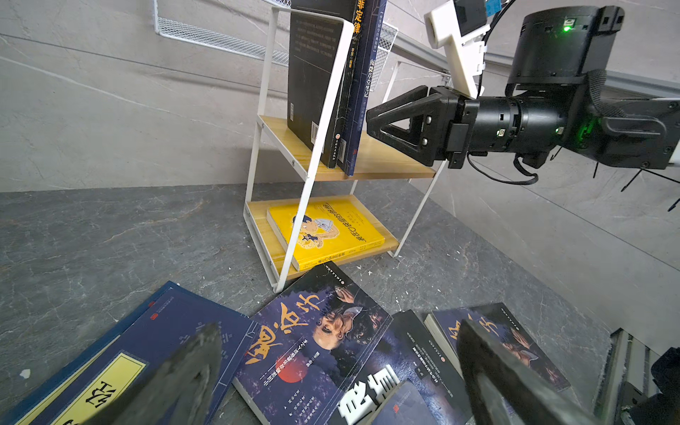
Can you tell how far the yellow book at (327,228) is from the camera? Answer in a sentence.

It's roughly 480 mm from the lens.

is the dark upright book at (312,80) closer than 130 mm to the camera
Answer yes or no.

No.

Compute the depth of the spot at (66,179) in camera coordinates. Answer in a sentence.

It's roughly 435 mm from the lens.

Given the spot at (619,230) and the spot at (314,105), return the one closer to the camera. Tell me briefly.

The spot at (314,105), it seems.

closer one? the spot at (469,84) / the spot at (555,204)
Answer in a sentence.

That's the spot at (469,84).

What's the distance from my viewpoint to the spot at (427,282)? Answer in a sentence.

I'd say 519 mm.

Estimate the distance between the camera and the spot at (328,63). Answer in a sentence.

I'd estimate 281 mm.

